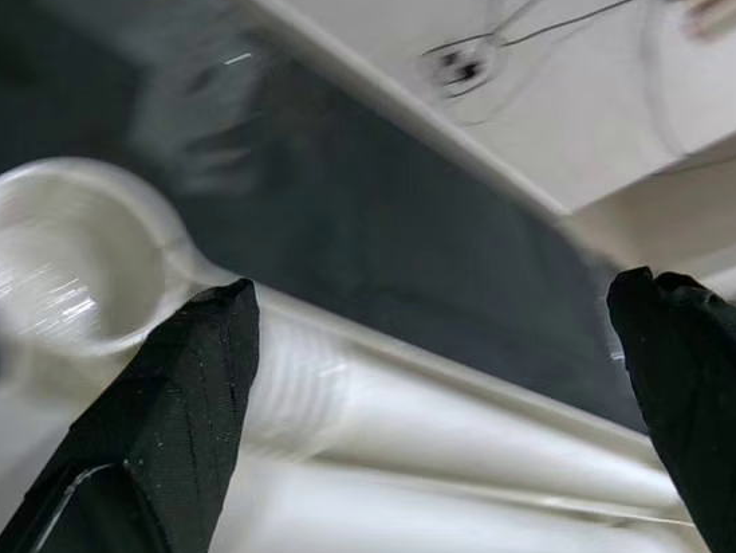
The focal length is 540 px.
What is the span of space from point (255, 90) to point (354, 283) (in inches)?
4.47

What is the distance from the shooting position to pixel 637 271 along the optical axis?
97 mm

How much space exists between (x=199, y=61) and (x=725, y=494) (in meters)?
0.264

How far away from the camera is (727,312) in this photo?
78 millimetres

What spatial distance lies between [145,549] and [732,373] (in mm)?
77

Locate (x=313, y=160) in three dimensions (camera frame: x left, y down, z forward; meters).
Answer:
(0.029, -0.063, 0.295)

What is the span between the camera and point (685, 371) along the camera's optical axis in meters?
0.080

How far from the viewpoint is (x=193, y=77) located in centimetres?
25.5

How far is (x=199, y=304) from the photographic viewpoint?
0.302ft

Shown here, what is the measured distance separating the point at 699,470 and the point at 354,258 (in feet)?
0.728

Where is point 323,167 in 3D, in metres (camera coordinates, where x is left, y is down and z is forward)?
(0.024, -0.060, 0.299)

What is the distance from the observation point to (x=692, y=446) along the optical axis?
0.079 metres

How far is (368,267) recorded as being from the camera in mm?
294

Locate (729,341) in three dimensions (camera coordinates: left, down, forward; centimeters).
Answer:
(-4.9, 0.9, 7.2)

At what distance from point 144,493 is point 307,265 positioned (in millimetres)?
200

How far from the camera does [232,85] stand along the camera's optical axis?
272 millimetres

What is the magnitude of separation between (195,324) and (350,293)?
7.58 inches

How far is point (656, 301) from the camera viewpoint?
8.8 centimetres
